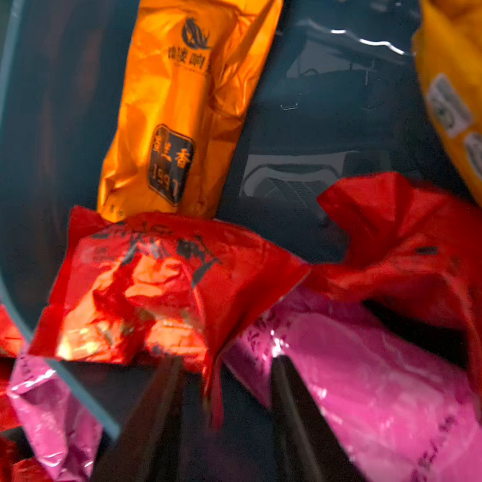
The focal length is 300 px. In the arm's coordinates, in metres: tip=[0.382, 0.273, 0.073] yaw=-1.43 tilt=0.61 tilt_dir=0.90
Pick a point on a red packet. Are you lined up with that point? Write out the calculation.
Red packet: at (163, 287)
Spot straight below the gripper: (211, 381)
Gap right in the image ≈ -0.012 m
Gap up in the image ≈ 0.029 m
Image right, in the arm's axes = (cos(yaw), sin(yaw)) = (cos(-1.43), sin(-1.43)) = (0.140, -0.990)
Image up, in the arm's axes = (-sin(yaw), cos(yaw)) = (0.990, 0.140)
Move = gap right * image right + gap up * image up = -0.012 * (0.140, -0.990) + 0.029 * (0.990, 0.140) = (0.027, 0.016) m
Target = tip + move = (0.382, 0.273) + (0.027, 0.016) = (0.409, 0.289) m
Length of the move = sqrt(0.027^2 + 0.016^2) = 0.031 m
Lined up (within 0.02 m)? 0.031 >= 0.02, so no
